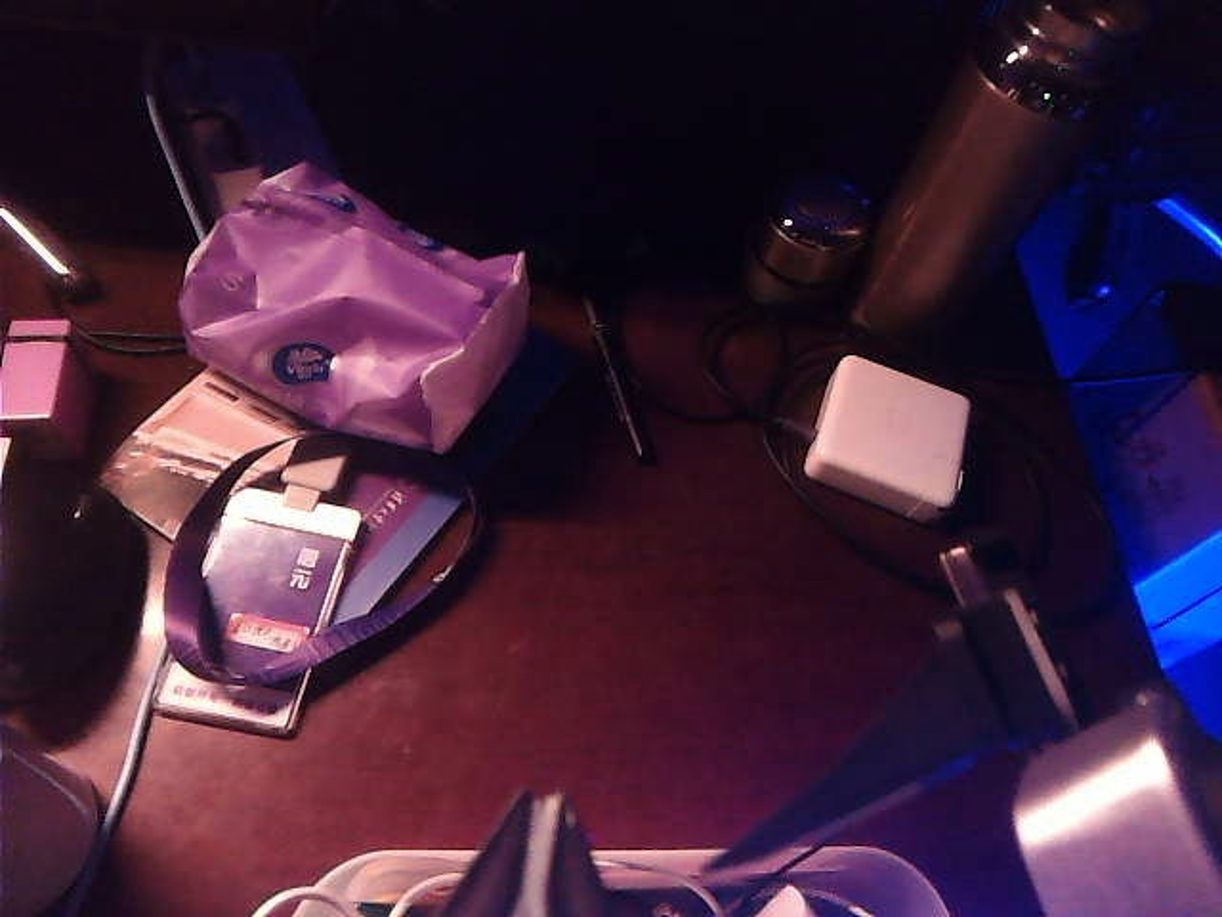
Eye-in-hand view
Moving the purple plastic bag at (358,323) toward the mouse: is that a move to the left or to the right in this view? left
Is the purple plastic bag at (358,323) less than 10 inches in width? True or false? True.
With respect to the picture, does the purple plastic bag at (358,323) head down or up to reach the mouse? down
